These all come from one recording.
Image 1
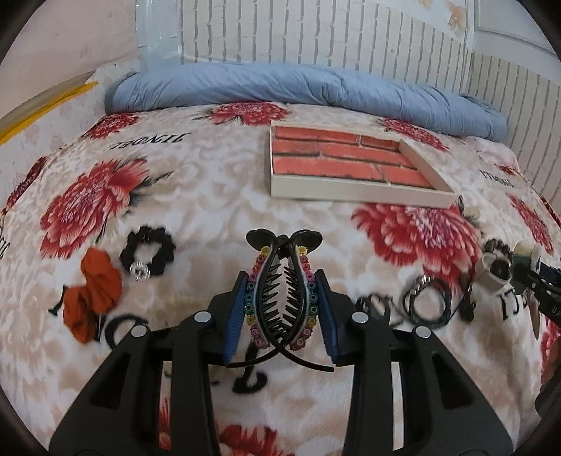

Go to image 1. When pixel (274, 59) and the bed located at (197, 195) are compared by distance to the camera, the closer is the bed located at (197, 195).
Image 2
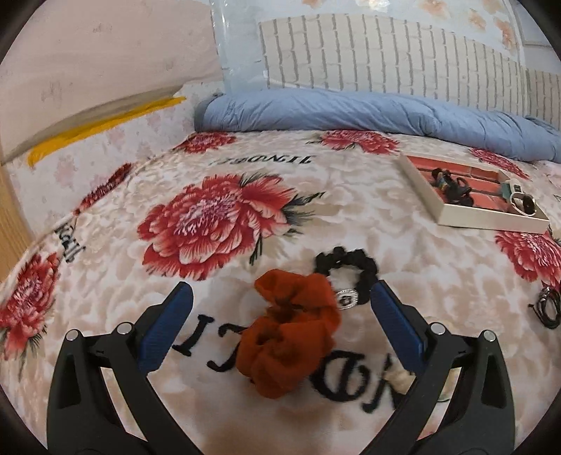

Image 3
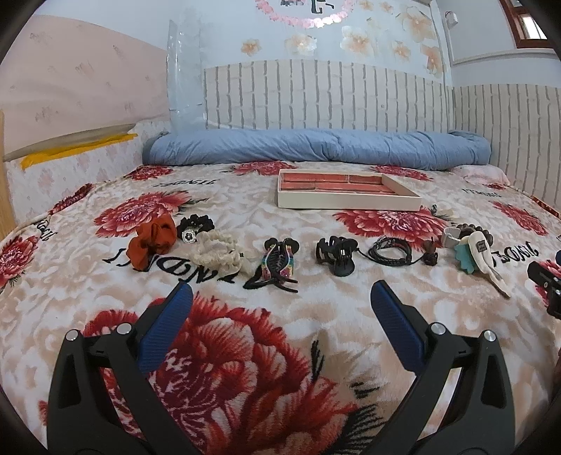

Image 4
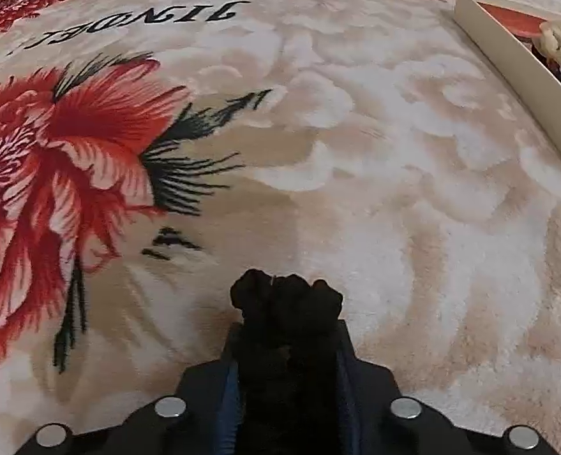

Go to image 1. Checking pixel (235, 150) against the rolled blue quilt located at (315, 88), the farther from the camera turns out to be the rolled blue quilt located at (315, 88).
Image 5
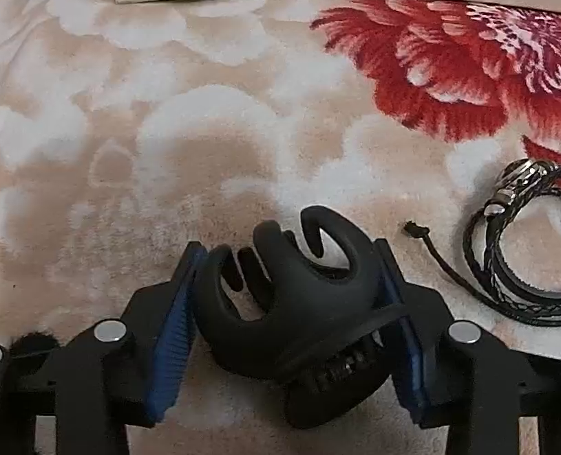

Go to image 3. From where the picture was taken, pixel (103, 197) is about 585 millimeters away.
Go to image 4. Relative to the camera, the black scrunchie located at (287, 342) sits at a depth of 108 millimeters.
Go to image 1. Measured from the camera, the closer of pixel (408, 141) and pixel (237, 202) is pixel (237, 202).
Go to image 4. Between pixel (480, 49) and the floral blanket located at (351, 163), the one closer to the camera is the floral blanket located at (351, 163).
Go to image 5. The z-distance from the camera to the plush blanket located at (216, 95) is 169 millimeters.
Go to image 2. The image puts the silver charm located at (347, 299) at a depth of 176 millimeters.
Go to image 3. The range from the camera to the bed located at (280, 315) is 196 millimeters.
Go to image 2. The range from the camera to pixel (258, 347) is 121 millimeters.
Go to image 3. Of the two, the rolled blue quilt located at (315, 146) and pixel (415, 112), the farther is pixel (415, 112).
